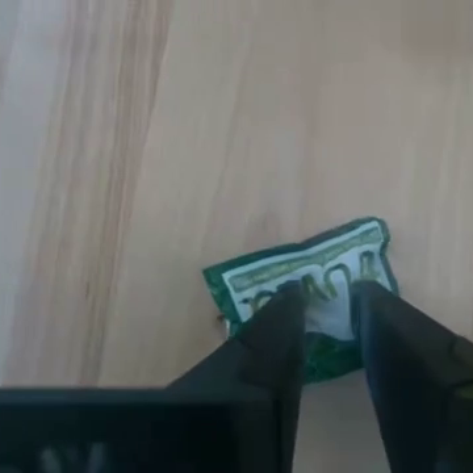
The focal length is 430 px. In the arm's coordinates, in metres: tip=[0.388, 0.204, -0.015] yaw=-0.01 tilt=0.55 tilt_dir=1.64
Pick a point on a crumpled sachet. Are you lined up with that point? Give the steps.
Crumpled sachet: at (331, 308)
Where the gripper would land: (336, 308)
Offset right in the picture ≈ -0.002 m
Offset up in the picture ≈ 0.000 m
Picture right, in the arm's axes = (cos(yaw), sin(yaw)) = (cos(-0.01), sin(-0.01)) = (1.000, -0.010)
Picture up, in the arm's axes = (-sin(yaw), cos(yaw)) = (0.010, 1.000)
Move = offset right · picture right + offset up · picture up = -0.002 · (1.000, -0.010) + 0.000 · (0.010, 1.000) = (-0.002, 0.000) m
Goal = tip + move = (0.388, 0.204) + (-0.002, 0.000) = (0.386, 0.204) m
Length of the move = √((-0.002)² + 0.000²) = 0.002 m
Lined up (within 0.02 m)? 0.002 < 0.02, so yes
